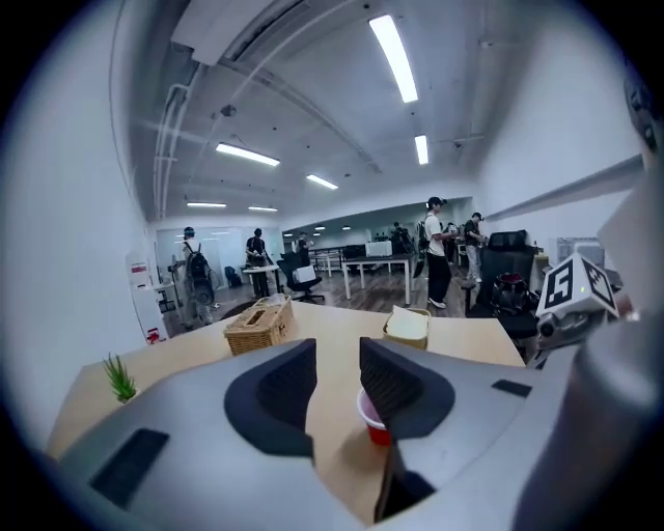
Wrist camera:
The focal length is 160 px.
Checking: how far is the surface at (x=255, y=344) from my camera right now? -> 1.1 ft
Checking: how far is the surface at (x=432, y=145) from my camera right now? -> 10.0 ft
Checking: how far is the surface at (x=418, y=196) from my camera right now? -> 14.2 ft
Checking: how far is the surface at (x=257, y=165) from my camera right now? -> 11.5 ft
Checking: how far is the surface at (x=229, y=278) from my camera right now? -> 15.7 ft
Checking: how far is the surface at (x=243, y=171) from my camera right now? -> 11.8 ft
